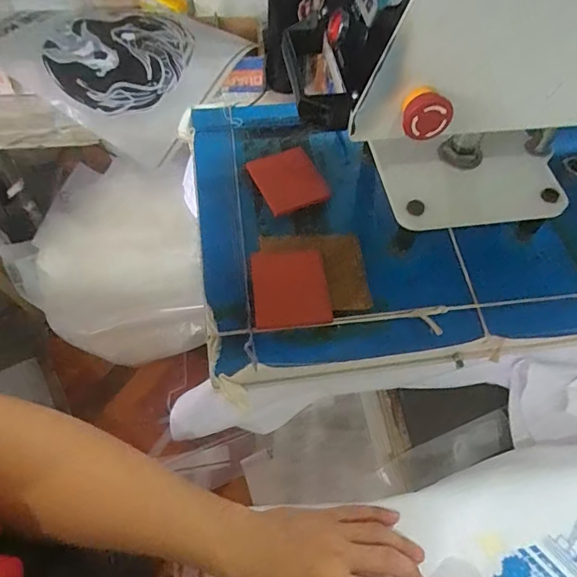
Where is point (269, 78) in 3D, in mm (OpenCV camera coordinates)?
(-39, -431, 983)

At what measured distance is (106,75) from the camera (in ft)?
3.059

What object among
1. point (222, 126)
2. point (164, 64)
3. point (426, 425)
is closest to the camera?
point (426, 425)

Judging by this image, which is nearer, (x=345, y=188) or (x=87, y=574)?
(x=87, y=574)

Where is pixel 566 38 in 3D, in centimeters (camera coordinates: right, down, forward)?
(20.2, -18.2, 34.9)

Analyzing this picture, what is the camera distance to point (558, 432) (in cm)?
56.5

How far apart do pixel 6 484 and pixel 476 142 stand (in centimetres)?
53.4

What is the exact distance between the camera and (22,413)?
1.052 ft

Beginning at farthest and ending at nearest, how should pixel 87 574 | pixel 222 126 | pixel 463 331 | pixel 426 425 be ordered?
1. pixel 222 126
2. pixel 426 425
3. pixel 463 331
4. pixel 87 574

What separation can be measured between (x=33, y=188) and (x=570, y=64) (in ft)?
3.803

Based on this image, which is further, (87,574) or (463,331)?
(463,331)

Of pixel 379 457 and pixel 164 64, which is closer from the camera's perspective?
pixel 379 457

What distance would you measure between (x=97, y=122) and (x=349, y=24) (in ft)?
2.358

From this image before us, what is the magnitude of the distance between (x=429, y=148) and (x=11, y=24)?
0.910m

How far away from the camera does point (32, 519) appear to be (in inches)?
12.92

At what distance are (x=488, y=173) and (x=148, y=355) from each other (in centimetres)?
102.7

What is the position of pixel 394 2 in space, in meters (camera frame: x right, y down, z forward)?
(0.071, -0.192, 0.321)

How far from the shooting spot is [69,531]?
0.338 metres

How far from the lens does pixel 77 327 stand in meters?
1.176

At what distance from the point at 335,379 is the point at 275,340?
95 mm

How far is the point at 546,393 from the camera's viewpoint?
581mm

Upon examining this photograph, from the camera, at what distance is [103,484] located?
344 mm

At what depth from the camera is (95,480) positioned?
13.43 inches
